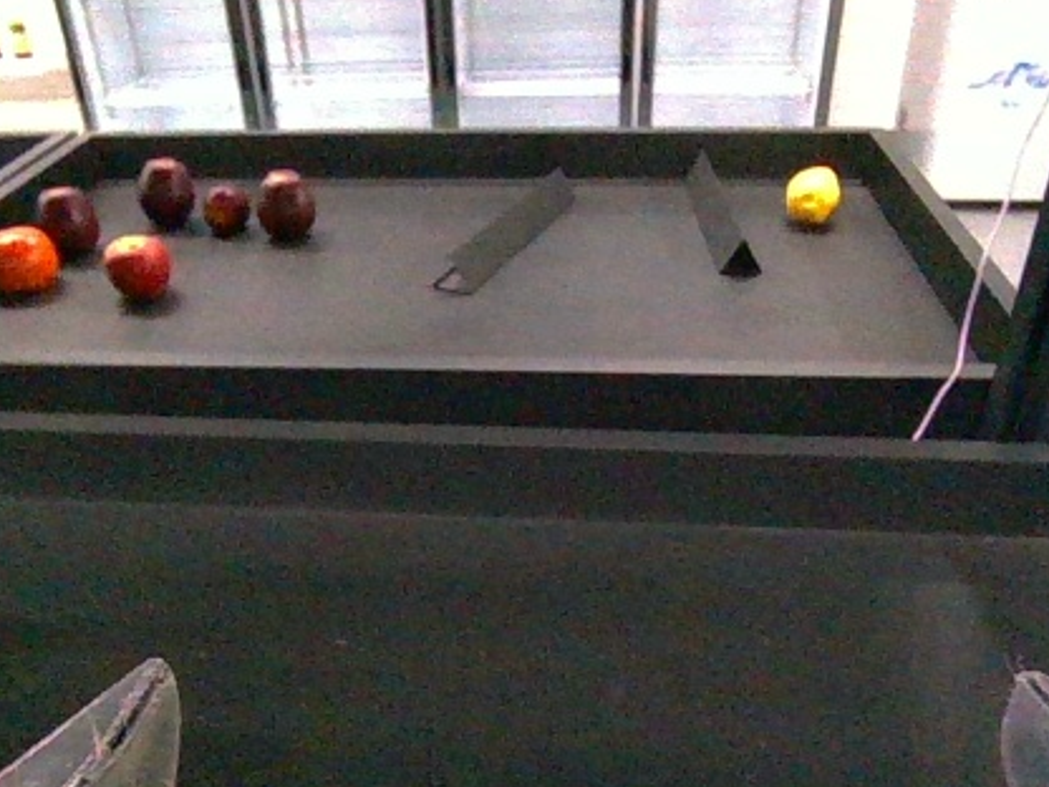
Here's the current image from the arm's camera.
> Which side is the glossy red apple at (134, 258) on compared to the yellow fruit at (813, 190) in the image, right or left?
left
> For moving the glossy red apple to the black tray at (583, 730), state the direction in the image: up or down.
down
> Is the glossy red apple thinner than 4 centimeters across? (yes/no)
No
> I need the black tray at (583, 730) at the yellow fruit at (813, 190). Do I move it left or right in the picture?
right
> Measured from the camera, is the black tray at (583, 730) closer or farther than the glossy red apple?
closer
> Relative to where the black tray at (583, 730) is, is the yellow fruit at (813, 190) closer to the lens or farther from it?
farther
> Is the black tray at (583, 730) down or up from the yellow fruit at (813, 190) as it appears in the image?
down
